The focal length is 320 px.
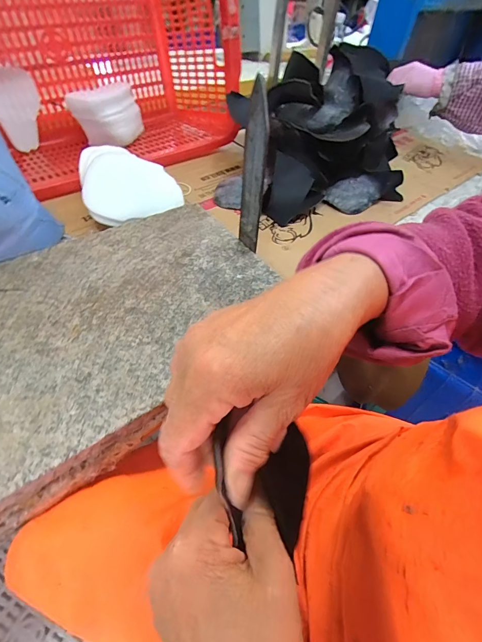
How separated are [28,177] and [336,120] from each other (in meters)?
0.579

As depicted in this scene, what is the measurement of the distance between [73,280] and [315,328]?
37.4 cm

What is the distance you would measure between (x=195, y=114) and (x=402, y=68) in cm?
51.2

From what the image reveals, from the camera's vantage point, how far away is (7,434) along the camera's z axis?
0.296m

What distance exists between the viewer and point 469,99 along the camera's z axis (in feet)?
2.440

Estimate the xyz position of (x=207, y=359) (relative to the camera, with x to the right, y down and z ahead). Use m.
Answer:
(-0.015, 0.017, 0.143)

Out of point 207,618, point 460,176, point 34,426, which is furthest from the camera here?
point 460,176

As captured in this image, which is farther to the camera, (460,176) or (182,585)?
(460,176)

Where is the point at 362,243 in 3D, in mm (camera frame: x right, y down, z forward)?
(73, -47, 195)

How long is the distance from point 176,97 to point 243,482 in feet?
3.197

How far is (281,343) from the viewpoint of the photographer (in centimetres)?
14.7

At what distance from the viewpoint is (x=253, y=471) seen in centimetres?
16.3

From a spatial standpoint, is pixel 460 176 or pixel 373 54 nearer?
pixel 373 54

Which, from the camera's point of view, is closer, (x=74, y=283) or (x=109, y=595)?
(x=109, y=595)

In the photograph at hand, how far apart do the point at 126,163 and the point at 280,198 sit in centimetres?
28.2

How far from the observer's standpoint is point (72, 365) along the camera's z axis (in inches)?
13.52

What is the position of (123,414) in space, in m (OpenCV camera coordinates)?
(-0.115, 0.091, 0.316)

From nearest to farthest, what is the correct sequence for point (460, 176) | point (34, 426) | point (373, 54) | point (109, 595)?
point (109, 595)
point (34, 426)
point (373, 54)
point (460, 176)

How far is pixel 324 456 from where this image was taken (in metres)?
0.412

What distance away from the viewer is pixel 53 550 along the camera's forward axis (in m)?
0.282

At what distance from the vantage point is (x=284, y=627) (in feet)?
0.471

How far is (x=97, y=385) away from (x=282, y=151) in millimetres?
526

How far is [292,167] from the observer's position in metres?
0.607
